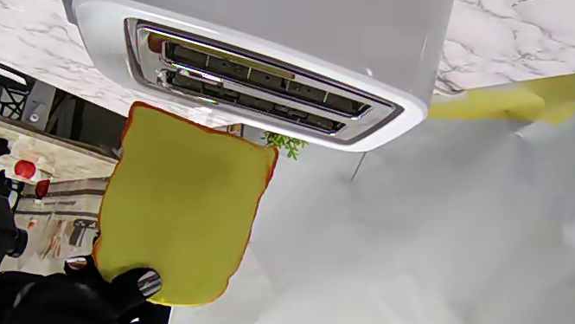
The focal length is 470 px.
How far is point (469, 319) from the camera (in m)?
0.823
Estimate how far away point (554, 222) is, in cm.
79.1
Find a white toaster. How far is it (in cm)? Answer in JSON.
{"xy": [261, 3], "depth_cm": 24.7}
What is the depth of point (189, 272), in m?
0.330
